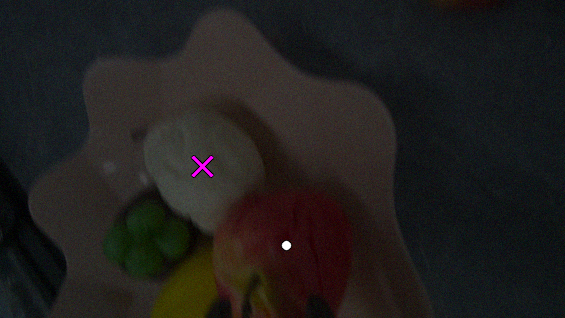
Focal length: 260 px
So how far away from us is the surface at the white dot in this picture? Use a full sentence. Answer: Judging by eye, the surface at the white dot is 0.107 metres from the camera.
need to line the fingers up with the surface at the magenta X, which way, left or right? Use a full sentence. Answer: From the hand's current position, the surface at the magenta X is to the left.
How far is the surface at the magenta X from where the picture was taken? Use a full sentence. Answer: Looking through the camera, the surface at the magenta X is about 0.137 metres away.
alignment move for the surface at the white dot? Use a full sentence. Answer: For a straight-on approach to the surface at the white dot, shift the end effector 0.009 metres right and 0.010 metres up.
